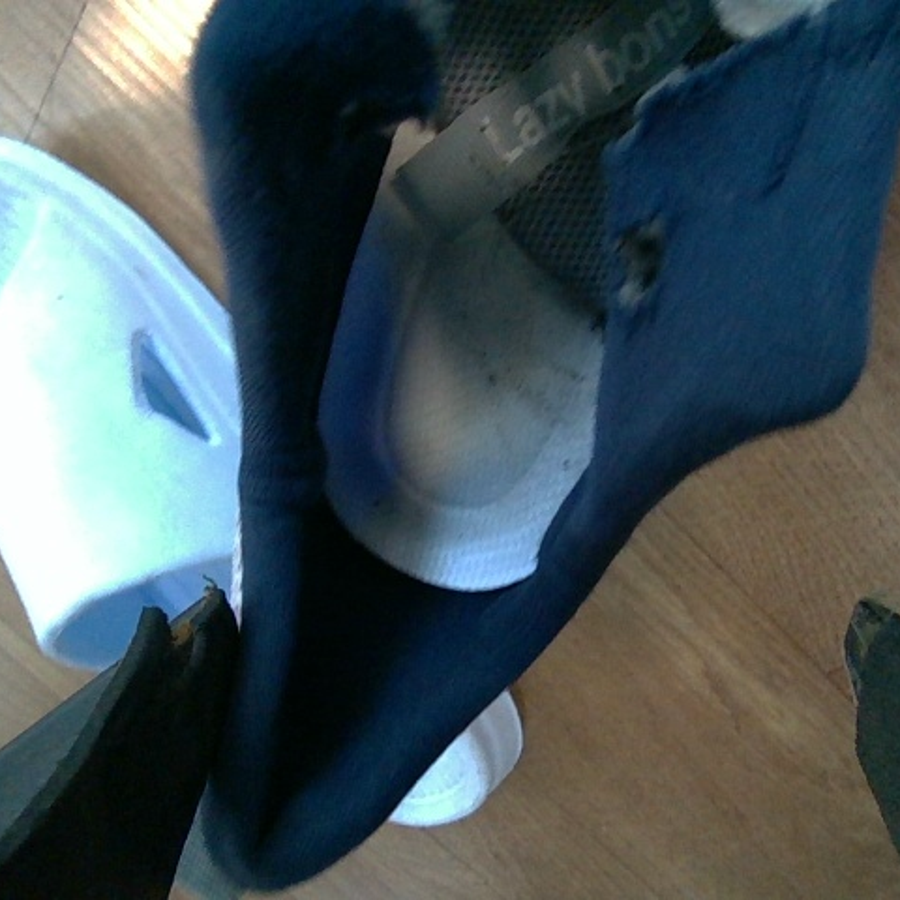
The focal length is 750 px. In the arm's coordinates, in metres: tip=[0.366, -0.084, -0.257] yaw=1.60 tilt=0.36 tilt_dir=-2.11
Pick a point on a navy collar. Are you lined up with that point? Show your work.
Navy collar: at (291, 565)
Going straight down, the gripper lands at: (533, 618)
Error right in the picture: about -0.030 m
Error up in the picture: about 0.009 m
Picture right, in the arm's axes = (cos(yaw), sin(yaw)) = (cos(1.60), sin(1.60)) = (-0.029, 1.000)
Picture up, in the arm's axes = (-sin(yaw), cos(yaw)) = (-1.000, -0.029)
Move = error right * picture right + error up * picture up = -0.030 * (-0.029, 1.000) + 0.009 * (-1.000, -0.029) = (-0.008, -0.030) m
Goal = tip + move = (0.366, -0.084) + (-0.008, -0.030) = (0.358, -0.114) m
Length of the move = sqrt((-0.008)^2 + (-0.030)^2) = 0.031 m
Lined up (within 0.02 m)? 0.031 >= 0.02, so no
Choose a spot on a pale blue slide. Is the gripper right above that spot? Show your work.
Pale blue slide: at (59, 415)
Going straight down, the gripper lands at: (533, 618)
Error right in the picture: about -0.130 m
Error up in the picture: about 0.002 m
Picture right, in the arm's axes = (cos(yaw), sin(yaw)) = (cos(1.60), sin(1.60)) = (-0.029, 1.000)
Picture up, in the arm's axes = (-sin(yaw), cos(yaw)) = (-1.000, -0.029)
Move = error right * picture right + error up * picture up = -0.130 * (-0.029, 1.000) + 0.002 * (-1.000, -0.029) = (0.002, -0.130) m
Goal = tip + move = (0.366, -0.084) + (0.002, -0.130) = (0.368, -0.214) m
Length of the move = sqrt(0.002^2 + (-0.130)^2) = 0.130 m
Lined up (within 0.02 m)? 0.130 >= 0.02, so no
